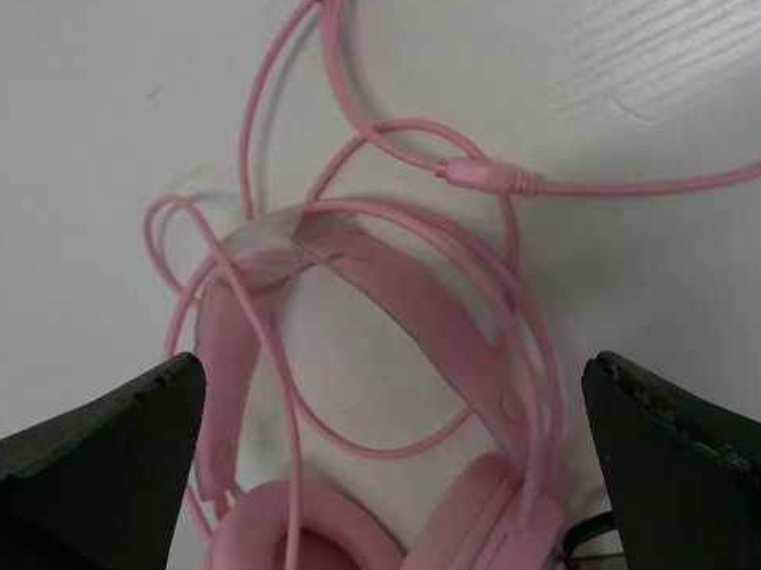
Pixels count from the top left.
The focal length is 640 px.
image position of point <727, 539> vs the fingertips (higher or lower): lower
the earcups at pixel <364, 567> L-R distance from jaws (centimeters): left: 1.5
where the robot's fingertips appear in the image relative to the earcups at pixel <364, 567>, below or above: above
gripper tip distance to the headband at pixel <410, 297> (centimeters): 8.7
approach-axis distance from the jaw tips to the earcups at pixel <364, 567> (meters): 0.010
